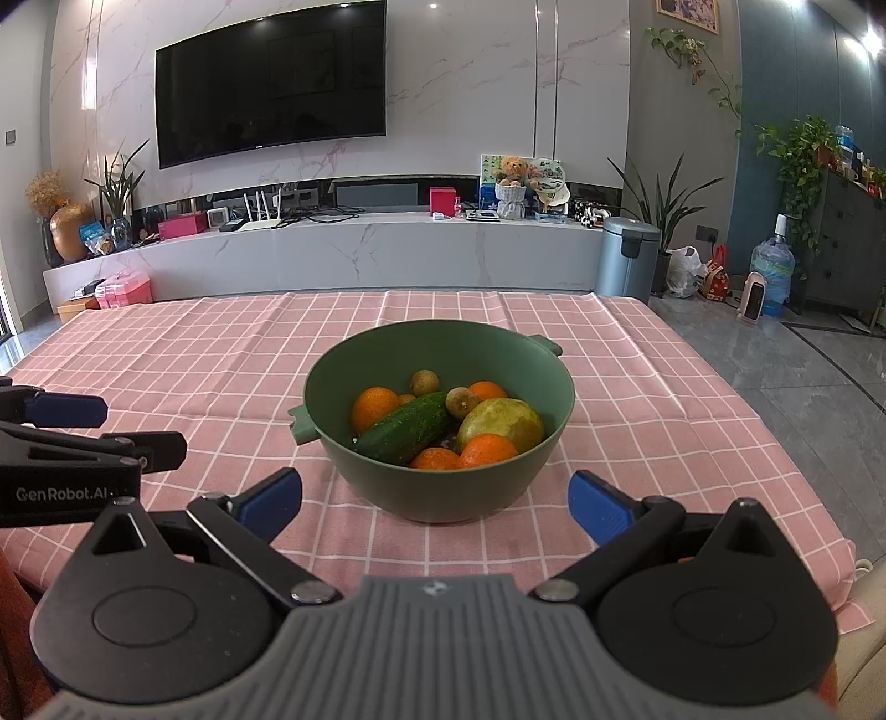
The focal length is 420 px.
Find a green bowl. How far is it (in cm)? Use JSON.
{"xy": [438, 438], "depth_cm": 32.0}
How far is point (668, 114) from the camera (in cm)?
157.6
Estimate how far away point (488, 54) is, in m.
1.464
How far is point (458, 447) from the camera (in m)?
0.302
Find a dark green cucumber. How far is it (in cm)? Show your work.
Location: (405, 430)
Opposite edges: (392, 411), (420, 451)
Apparent span = √((420 - 392)² + (451 - 411)²) = 49 px
Actual span ≈ 3.4 cm
Depth = focal length × actual span / apparent span = 420 × 3.4 / 49 = 29.1 cm
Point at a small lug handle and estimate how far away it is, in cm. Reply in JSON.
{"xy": [302, 427], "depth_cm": 24.0}
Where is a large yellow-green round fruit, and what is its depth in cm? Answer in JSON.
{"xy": [501, 424], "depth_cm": 28.5}
